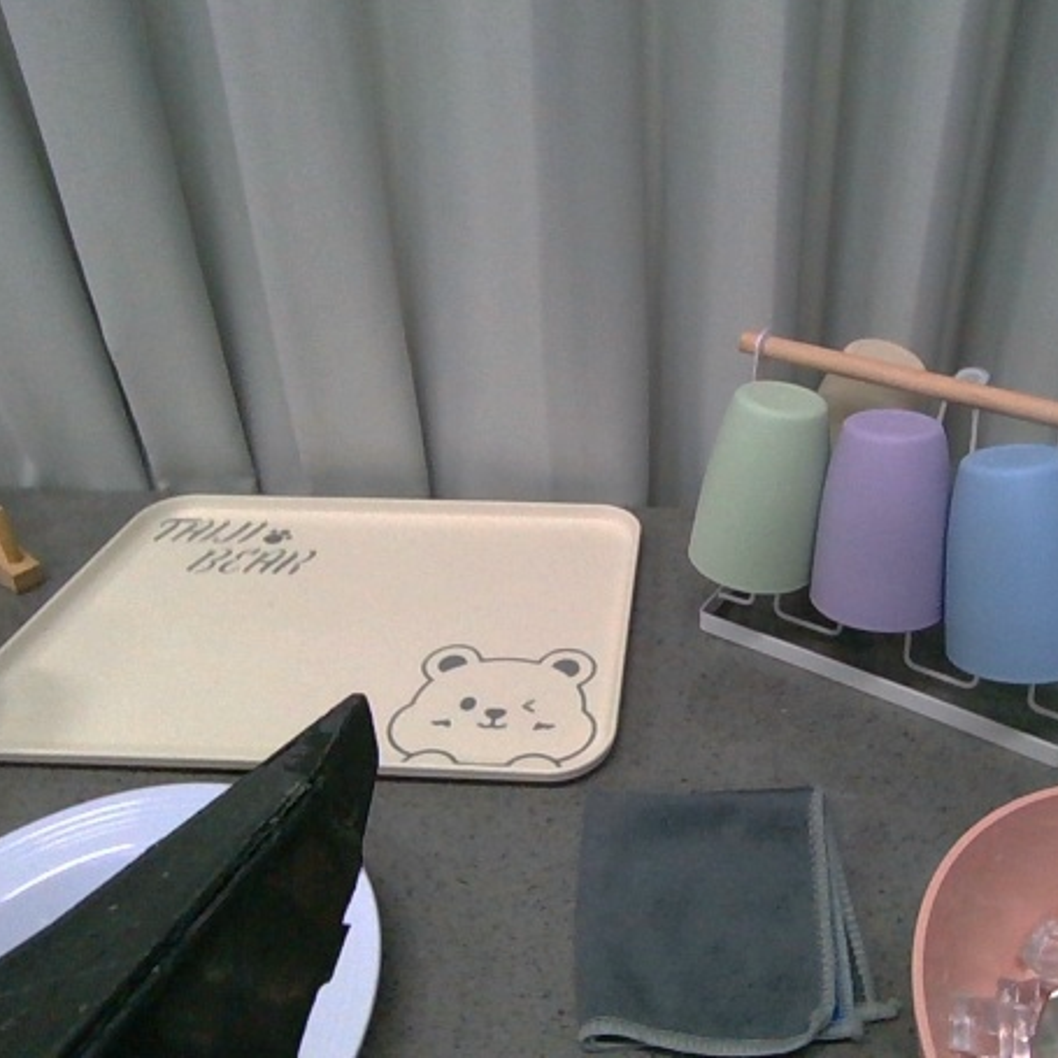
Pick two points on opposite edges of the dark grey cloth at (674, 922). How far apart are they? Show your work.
Physical span ≈ 12.3 cm
Opposite edges: (577, 924), (854, 921)
Span in pixels = √((854 - 577)² + (924 - 921)²) = 277 px
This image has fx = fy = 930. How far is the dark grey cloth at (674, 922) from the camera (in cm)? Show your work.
Depth = focal length × physical span / span in pixels = 930 × 12.3 / 277 = 41.3 cm
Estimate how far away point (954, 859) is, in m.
0.329
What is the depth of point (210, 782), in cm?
49.3
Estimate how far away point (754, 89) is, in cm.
59.2
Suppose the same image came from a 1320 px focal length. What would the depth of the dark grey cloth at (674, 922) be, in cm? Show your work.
Depth = focal length × physical span / span in pixels = 1320 × 12.3 / 277 = 58.6 cm
